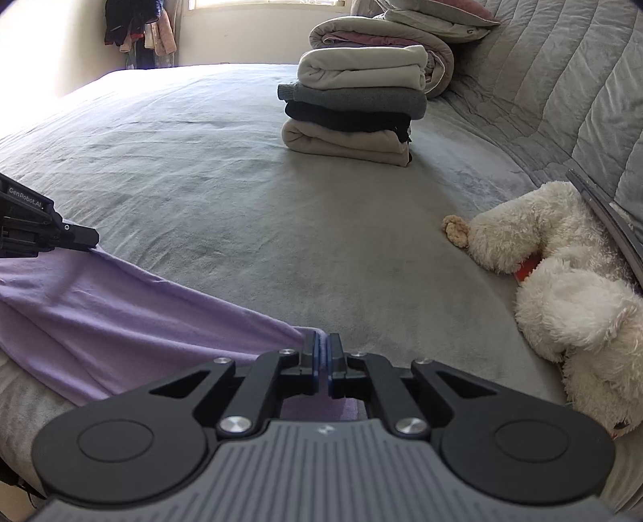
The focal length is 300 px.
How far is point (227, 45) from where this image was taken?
200.0cm

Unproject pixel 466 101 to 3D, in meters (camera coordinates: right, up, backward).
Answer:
(0.459, 0.529, -0.775)

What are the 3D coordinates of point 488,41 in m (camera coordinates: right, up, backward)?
(0.566, 0.774, -0.689)

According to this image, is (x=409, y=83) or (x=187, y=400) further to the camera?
(x=409, y=83)

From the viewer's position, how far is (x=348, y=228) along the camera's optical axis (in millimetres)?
296

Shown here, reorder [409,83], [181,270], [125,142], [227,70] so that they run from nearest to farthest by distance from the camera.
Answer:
[181,270]
[409,83]
[125,142]
[227,70]

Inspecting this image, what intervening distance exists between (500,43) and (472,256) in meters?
0.881

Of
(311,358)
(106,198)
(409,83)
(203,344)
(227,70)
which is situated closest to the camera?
(311,358)

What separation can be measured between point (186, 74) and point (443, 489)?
149.3 cm

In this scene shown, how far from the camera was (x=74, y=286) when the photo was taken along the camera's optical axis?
7.49 inches

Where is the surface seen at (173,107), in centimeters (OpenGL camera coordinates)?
(-37.7, 40.2, -61.0)

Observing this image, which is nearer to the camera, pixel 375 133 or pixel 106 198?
pixel 106 198

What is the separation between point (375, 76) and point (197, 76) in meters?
1.038

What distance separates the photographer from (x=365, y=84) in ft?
1.146

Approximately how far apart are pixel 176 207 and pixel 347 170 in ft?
0.743

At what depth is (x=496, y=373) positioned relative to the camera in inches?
7.29

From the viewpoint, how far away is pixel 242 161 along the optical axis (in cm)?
39.2

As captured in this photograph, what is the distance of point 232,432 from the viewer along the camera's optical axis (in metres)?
0.053

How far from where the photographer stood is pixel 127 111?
60.8 cm

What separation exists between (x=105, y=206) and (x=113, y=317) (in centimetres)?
20.1

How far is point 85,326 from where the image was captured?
156 millimetres

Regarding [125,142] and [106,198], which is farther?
[125,142]

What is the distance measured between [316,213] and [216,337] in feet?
0.590
